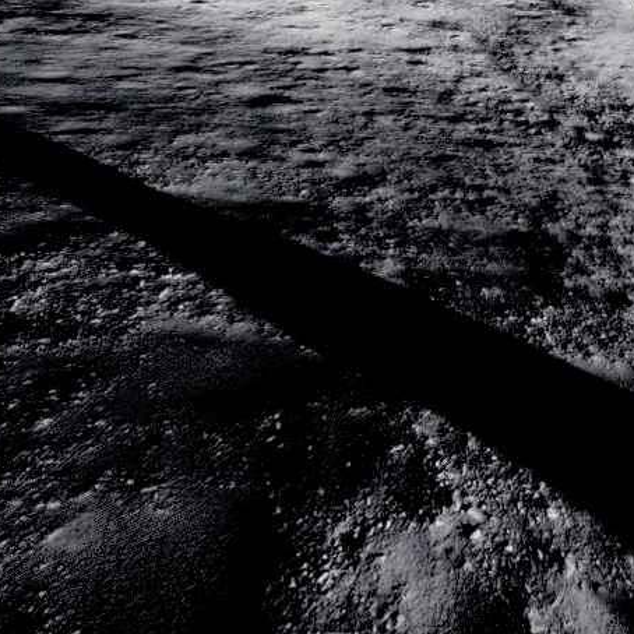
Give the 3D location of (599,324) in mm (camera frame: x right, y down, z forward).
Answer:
(3570, 103, 5461)

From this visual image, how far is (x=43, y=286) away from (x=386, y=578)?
3520mm

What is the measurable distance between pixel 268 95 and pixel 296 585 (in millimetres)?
13310

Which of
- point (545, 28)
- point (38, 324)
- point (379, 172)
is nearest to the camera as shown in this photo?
point (38, 324)

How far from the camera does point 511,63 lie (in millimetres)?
22054

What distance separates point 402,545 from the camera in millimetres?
2201

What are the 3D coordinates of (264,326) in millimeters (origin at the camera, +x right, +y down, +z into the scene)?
(-466, 89, 4056)

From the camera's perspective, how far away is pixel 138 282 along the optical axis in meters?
4.23

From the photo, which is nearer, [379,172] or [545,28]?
[379,172]

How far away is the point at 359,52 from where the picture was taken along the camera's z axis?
61.1ft

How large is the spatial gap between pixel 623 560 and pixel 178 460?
263 cm

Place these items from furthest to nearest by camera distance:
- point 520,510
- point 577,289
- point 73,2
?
1. point 73,2
2. point 577,289
3. point 520,510

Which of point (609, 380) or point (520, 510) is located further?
point (609, 380)

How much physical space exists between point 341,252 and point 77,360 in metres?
3.55

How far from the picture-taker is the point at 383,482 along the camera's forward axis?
2.55m

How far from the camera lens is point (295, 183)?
7942 mm

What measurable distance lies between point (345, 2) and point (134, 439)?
90.2 feet

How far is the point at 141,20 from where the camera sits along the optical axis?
16867 millimetres

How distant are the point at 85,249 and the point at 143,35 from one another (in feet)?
47.4

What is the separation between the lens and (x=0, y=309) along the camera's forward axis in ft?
11.6

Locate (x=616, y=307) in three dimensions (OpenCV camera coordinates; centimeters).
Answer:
(414, -12, 598)

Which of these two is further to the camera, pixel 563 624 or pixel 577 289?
pixel 577 289

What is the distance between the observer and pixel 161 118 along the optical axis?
9757mm
